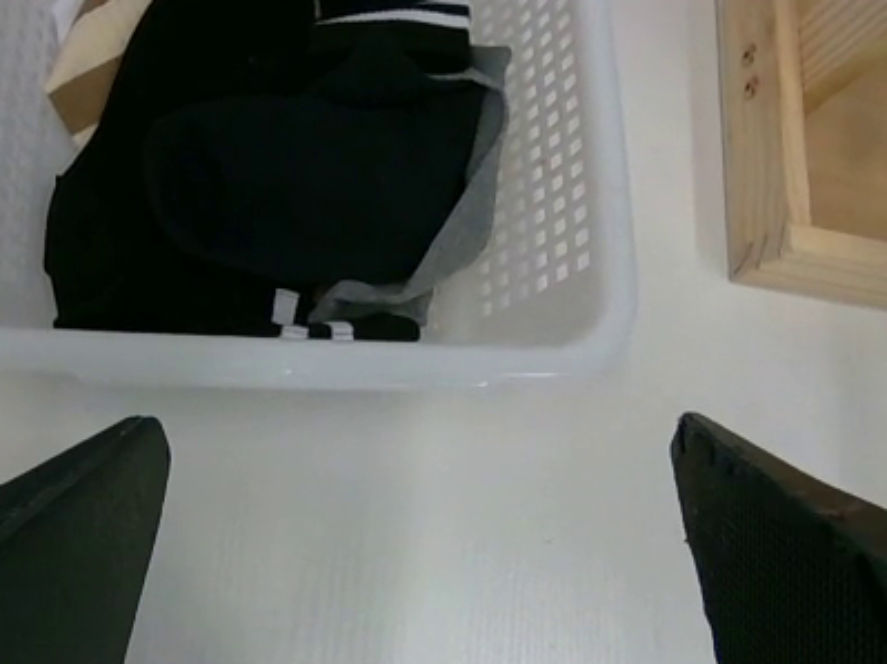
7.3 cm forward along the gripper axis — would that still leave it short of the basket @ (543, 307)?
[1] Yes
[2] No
1
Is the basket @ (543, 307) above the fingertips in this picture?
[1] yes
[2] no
1
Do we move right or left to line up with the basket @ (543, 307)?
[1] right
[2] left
1
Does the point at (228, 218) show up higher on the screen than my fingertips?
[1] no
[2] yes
2
